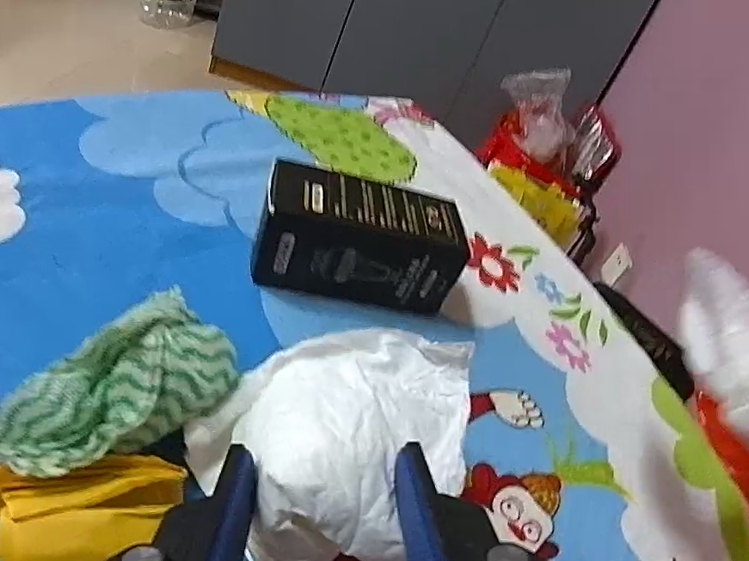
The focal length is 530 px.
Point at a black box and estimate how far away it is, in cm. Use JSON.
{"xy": [359, 247], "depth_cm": 20.4}
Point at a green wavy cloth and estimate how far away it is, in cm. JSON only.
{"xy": [114, 393], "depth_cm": 13.3}
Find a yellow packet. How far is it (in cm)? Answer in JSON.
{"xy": [80, 514], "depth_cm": 11.5}
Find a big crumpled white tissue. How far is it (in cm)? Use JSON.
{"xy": [364, 428], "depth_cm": 12.1}
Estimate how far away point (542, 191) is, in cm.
105.5
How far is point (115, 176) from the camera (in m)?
0.237
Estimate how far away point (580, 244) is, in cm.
93.1
